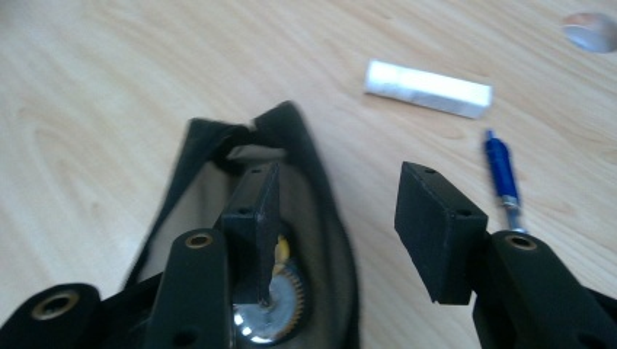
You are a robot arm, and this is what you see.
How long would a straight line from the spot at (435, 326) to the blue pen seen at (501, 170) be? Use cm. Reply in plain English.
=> Estimated: 11.2 centimetres.
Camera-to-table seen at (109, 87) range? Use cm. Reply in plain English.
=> About 26.4 centimetres.
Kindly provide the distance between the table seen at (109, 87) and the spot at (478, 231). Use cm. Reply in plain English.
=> The distance is about 29.4 centimetres.
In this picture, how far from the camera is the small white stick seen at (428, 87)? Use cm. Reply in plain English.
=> Looks like 23.1 centimetres.
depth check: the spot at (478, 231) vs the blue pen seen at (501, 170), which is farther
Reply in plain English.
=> The blue pen seen at (501, 170) is further away.
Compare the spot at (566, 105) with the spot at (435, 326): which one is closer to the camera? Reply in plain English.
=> I'd say the spot at (435, 326).
